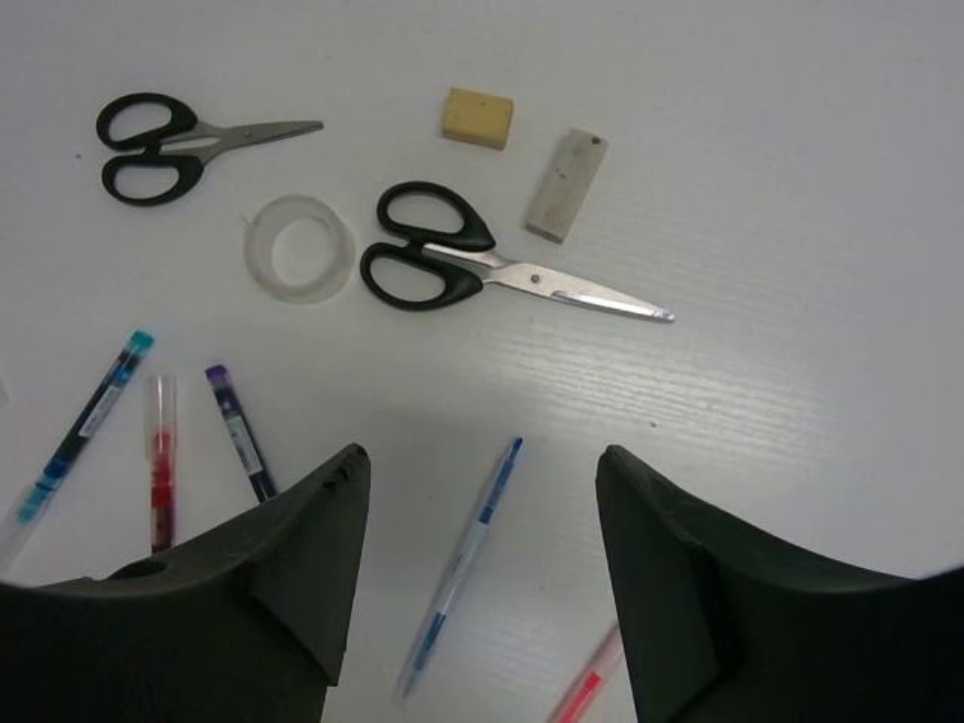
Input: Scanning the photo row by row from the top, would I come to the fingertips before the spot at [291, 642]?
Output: Yes
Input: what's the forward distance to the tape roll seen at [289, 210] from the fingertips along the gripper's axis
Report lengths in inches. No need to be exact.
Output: 7 in
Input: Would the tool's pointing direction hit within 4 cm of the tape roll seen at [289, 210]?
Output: No
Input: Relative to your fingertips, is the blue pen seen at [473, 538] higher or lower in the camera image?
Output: Lower
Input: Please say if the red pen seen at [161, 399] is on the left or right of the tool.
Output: Left
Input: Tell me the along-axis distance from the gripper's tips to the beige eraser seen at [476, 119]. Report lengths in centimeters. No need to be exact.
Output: 20 cm
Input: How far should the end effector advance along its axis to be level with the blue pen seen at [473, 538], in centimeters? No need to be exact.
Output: 5 cm
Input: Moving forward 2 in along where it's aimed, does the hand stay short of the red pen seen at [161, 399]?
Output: Yes
